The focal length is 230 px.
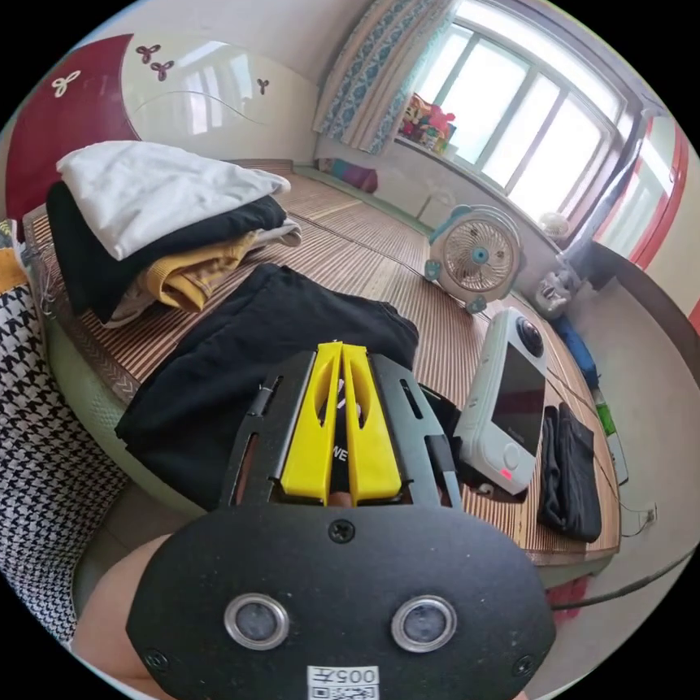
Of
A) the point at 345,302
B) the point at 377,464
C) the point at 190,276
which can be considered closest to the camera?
the point at 377,464

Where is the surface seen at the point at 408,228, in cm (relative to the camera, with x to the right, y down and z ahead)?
(33.5, -69.5, 117.5)

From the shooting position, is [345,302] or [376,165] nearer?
[345,302]

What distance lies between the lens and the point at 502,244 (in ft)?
1.92

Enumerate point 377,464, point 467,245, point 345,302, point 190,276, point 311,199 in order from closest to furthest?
point 377,464, point 190,276, point 345,302, point 467,245, point 311,199

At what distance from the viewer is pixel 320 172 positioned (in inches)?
53.89

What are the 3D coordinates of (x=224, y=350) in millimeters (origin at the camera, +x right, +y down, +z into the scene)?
(-152, -1, 253)

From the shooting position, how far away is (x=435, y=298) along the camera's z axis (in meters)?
0.65

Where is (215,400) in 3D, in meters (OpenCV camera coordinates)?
(-0.149, 0.055, 0.222)

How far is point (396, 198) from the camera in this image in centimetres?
141.8

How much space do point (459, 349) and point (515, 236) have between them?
1.471 feet

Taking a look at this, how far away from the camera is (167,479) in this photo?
168 mm

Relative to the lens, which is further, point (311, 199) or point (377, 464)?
point (311, 199)

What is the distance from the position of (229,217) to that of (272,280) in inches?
4.71

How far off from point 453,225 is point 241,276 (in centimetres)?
62.4

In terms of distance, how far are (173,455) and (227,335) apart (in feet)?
0.51

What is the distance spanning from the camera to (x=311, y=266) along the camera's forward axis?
500 mm

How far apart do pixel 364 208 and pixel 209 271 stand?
1.05 meters

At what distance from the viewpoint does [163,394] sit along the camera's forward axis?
188 mm

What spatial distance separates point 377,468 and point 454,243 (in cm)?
75.0

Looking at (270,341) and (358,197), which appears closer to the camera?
(270,341)

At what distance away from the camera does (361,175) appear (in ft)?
4.49

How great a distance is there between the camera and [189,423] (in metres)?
0.20
